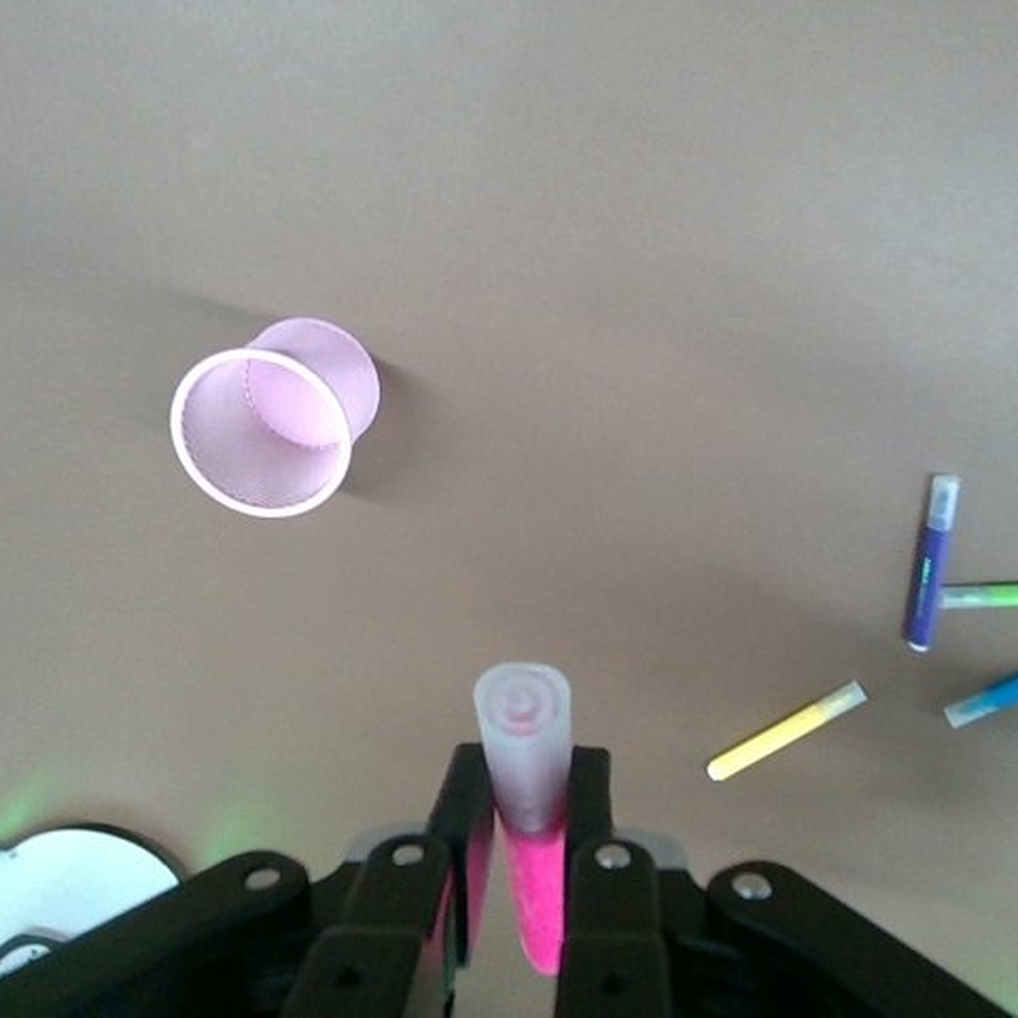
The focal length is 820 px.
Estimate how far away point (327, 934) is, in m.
0.094
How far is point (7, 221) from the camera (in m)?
0.461
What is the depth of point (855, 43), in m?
0.435
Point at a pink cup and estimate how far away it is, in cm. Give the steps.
Location: (270, 414)
Edge pixels: (185, 470), (377, 374)
Size in the image = √((377 − 185)² + (470 − 374)²) = 215 px
Actual size ≈ 12.3 cm
Distance from the camera = focal length × actual size ÷ size in the image = 820 × 12.3 ÷ 215 = 46.9 cm
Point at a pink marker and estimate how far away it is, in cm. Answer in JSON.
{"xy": [520, 698], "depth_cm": 13.5}
